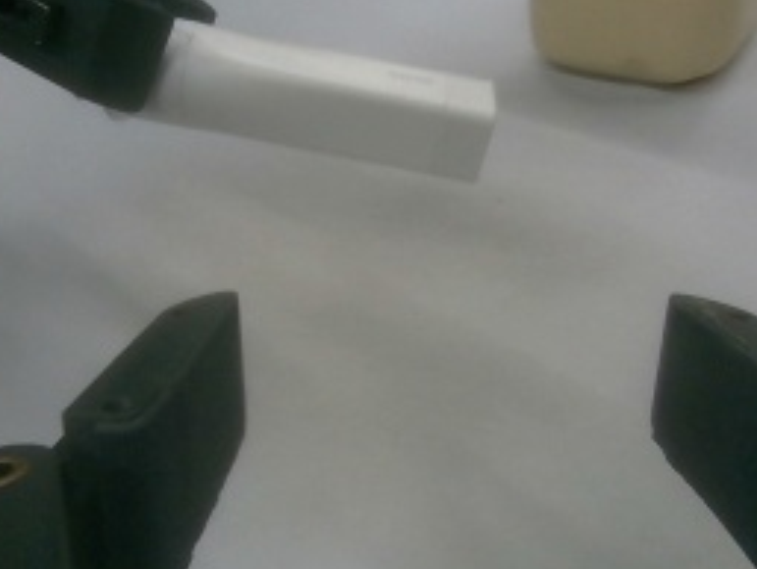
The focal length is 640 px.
To push the cream holder cup off the farther of the photo's left and right edges, which side of it do I poke, left or right? Answer: Right.
Looking from the camera, on which side of the white tube would you fail to find the cream holder cup, left or right? Answer: Left.
Pulled directly away from the camera, would the cream holder cup lead the way ahead of the white tube? Answer: Yes.
In a coordinate system for this image where y increases upward, would the cream holder cup get a higher y value than the white tube? Answer: Yes.
